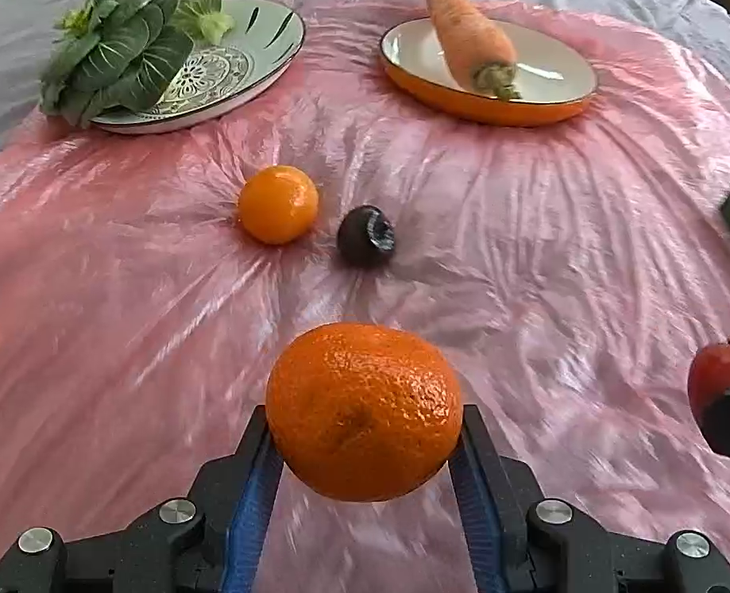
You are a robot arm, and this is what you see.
Q: Looking at this photo, is the surface at [202, 498] or the surface at [415, 270] farther from where the picture was taken?
1. the surface at [202, 498]
2. the surface at [415, 270]
A: 2
Q: How far is the surface at [218, 136] away from the surface at [137, 140]?
1. 2.5 cm
2. 11.4 cm
3. 5.3 cm
A: 3
Q: Looking at this photo, is the surface at [137, 140] or the surface at [198, 27] farther from where the picture was taken?
1. the surface at [198, 27]
2. the surface at [137, 140]
A: 1
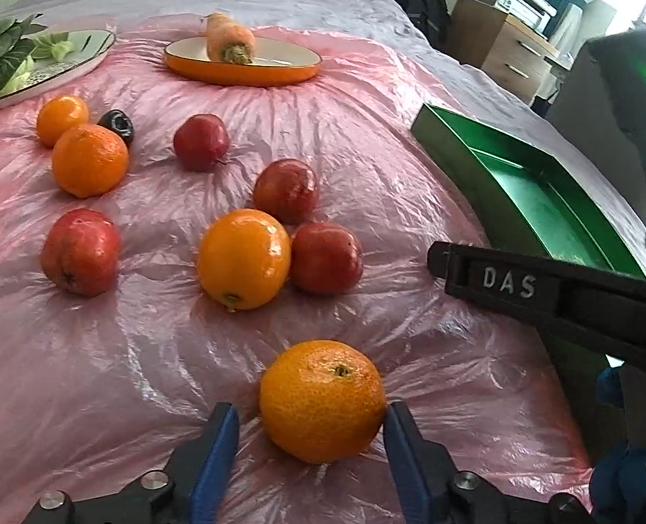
Q: Looking at this photo, is the surface at [154, 226] or the surface at [240, 437] farther from where the picture was taken?
1. the surface at [240, 437]
2. the surface at [154, 226]
A: 2
Q: How far is the surface at [481, 50] away from the surface at [172, 465]?
1. 109.4 cm
2. 195.1 cm
A: 2
Q: Looking at this photo, is the surface at [174, 249] or the surface at [21, 353] farther from where the picture was taken?
1. the surface at [21, 353]
2. the surface at [174, 249]
A: 2
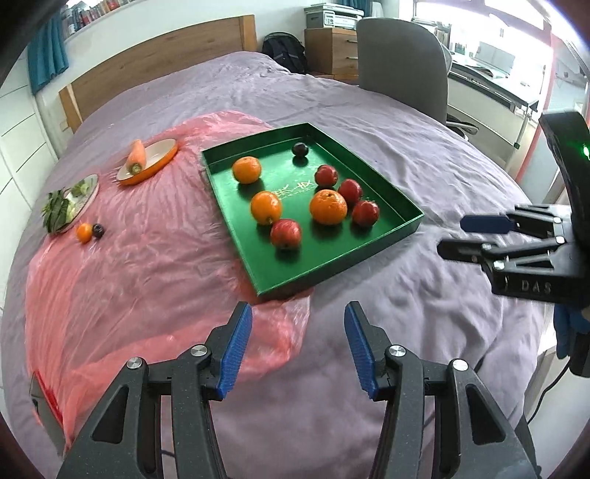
Q: Looking at this photo, is the surface at [175, 170] or the surface at [159, 260] farther from where the picture was taken?
1. the surface at [175, 170]
2. the surface at [159, 260]
A: 1
Q: How far is the surface at [471, 270] away from the surface at [159, 260]?
1. 39.0 cm
2. 20.9 cm
A: 1
Q: Looking at this photo, is the surface at [318, 275] or the surface at [233, 144] farther from where the picture was taken?
1. the surface at [233, 144]
2. the surface at [318, 275]
A: 1
